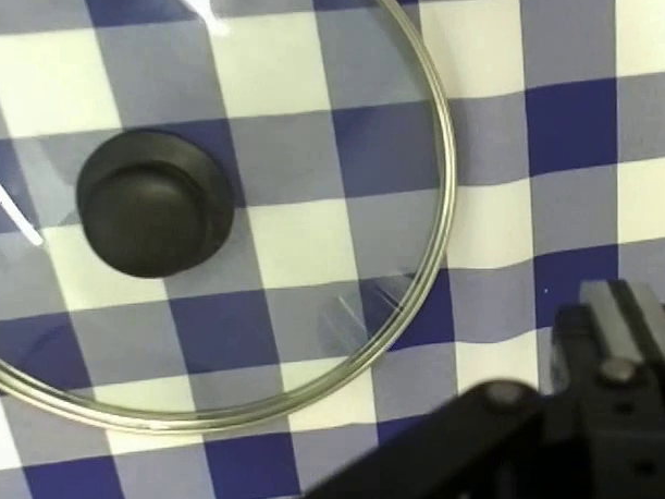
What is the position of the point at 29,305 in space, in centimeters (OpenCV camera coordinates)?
(-13.5, 2.6, 39.2)

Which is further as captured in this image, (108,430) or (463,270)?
(108,430)

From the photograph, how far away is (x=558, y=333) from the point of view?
156mm

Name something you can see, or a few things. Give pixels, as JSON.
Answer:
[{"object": "glass lid", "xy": [146, 336]}]

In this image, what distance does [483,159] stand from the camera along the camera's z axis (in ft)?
1.18

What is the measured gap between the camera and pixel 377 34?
1.103 feet

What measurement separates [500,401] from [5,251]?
31.4 cm

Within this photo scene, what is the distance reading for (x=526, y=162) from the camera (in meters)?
0.36

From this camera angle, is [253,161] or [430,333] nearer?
[253,161]

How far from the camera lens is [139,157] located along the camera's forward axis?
1.048 feet

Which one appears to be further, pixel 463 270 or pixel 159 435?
pixel 159 435

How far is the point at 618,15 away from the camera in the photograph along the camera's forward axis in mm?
333

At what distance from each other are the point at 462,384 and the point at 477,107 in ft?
0.48

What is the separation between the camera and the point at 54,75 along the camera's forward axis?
0.35 metres

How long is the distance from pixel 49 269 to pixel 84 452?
0.10 m

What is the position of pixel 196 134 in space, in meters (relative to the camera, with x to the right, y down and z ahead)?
(-0.057, -0.049, 0.357)

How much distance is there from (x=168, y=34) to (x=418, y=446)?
10.61 inches

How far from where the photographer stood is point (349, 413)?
1.371 feet
